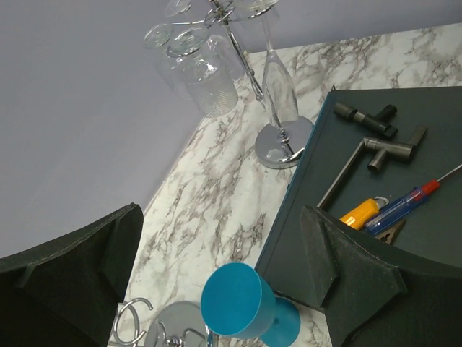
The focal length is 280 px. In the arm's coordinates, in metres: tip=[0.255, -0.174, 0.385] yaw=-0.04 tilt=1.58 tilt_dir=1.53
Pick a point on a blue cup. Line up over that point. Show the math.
Blue cup: pixel (240, 305)
Going straight down, the gripper lands at: (345, 340)
Gap right in the picture: about -0.118 m
Gap up in the picture: about 0.037 m
Picture right, in the arm's axes = (cos(yaw), sin(yaw)) = (cos(-0.04), sin(-0.04)) = (0.999, -0.040)
Picture up, in the arm's axes = (-sin(yaw), cos(yaw)) = (0.040, 0.999)
Move = gap right * picture right + gap up * picture up = -0.118 * (0.999, -0.040) + 0.037 * (0.040, 0.999) = (-0.116, 0.042) m
Goal = tip + move = (0.255, -0.174) + (-0.116, 0.042) = (0.139, -0.132) m
Distance to move = sqrt((-0.116)^2 + 0.042^2) = 0.123 m
Already lined up (within 0.02 m)? 0.123 >= 0.02, so no
